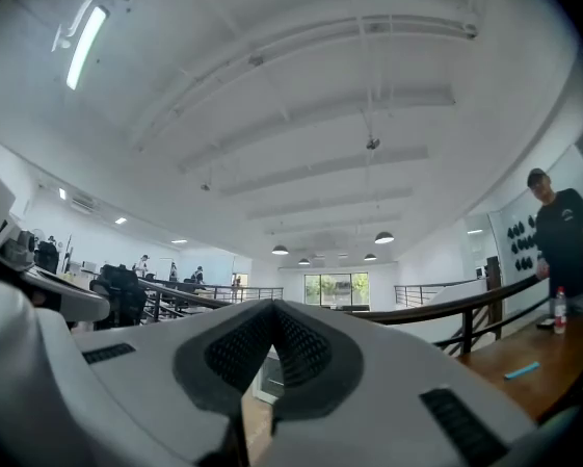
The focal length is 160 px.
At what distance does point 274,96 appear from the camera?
1776mm

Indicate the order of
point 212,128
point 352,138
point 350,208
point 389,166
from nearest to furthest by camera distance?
point 212,128
point 352,138
point 389,166
point 350,208

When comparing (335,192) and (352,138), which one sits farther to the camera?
(335,192)

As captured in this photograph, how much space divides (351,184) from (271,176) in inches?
82.14

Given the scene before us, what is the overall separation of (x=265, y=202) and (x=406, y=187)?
13.522ft

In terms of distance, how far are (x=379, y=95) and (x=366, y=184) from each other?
2251mm

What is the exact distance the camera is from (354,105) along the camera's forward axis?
189.7 centimetres

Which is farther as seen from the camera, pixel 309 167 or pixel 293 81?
pixel 309 167

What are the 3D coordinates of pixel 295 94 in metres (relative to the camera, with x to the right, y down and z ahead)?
(0.100, -1.977, 1.760)

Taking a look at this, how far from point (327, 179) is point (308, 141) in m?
1.25

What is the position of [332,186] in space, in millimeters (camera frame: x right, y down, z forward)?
(1084, -1225, 3984)

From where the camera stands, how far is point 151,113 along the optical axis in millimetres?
1518

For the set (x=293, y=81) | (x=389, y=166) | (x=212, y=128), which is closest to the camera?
(x=293, y=81)

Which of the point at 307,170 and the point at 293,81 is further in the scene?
the point at 307,170

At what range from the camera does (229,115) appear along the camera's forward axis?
2002 mm

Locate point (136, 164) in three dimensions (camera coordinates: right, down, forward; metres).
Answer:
(-3.538, -1.549, 2.404)

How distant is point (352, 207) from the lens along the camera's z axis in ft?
15.23

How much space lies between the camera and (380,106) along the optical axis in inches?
69.38

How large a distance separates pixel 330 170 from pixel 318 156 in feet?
1.49

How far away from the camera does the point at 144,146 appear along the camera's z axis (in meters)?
2.05

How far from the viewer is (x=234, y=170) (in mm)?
3315

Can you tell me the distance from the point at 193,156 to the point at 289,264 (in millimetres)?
5926

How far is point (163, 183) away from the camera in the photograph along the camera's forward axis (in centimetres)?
315.2
